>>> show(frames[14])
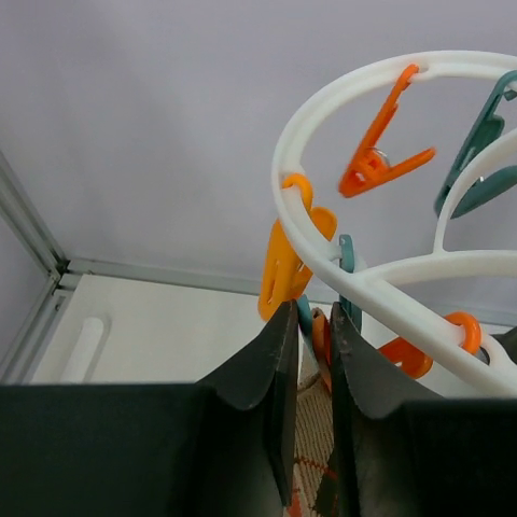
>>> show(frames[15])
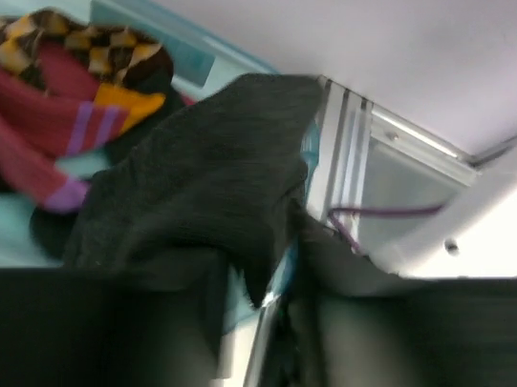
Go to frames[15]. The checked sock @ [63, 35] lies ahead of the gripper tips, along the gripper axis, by 22 cm.
